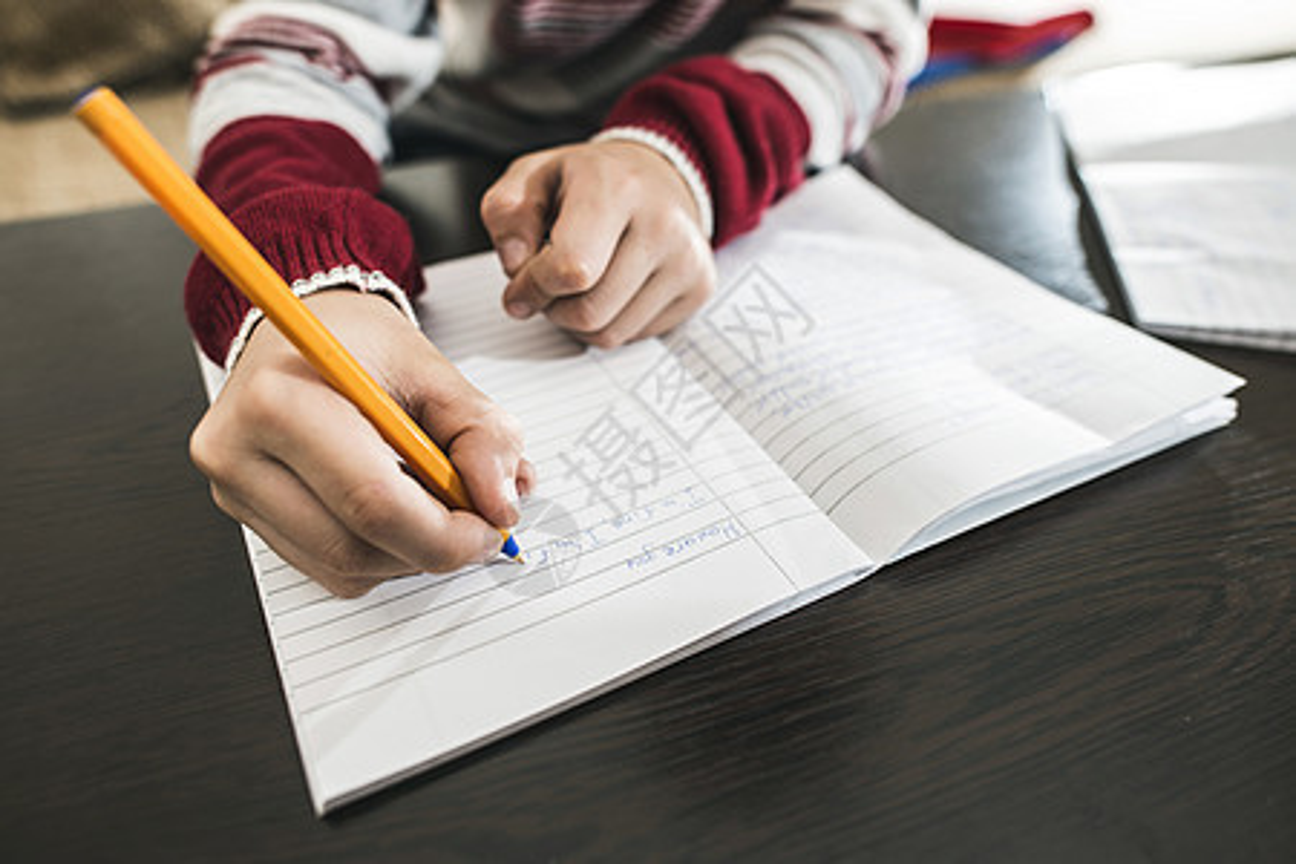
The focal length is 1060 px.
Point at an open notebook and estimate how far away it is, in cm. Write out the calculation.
Position in the image: (727, 473)
Edges: (286, 681), (1081, 309)
Size in pixels = sqrt((1081 - 286)^2 + (681 - 309)^2) = 878 px
Actual size ≈ 23.0 cm
Distance from the camera = focal length * actual size / size in pixels = 1060 * 23.0 / 878 = 27.8 cm
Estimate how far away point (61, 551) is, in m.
0.272
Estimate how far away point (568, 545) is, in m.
0.256
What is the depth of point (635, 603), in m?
0.242
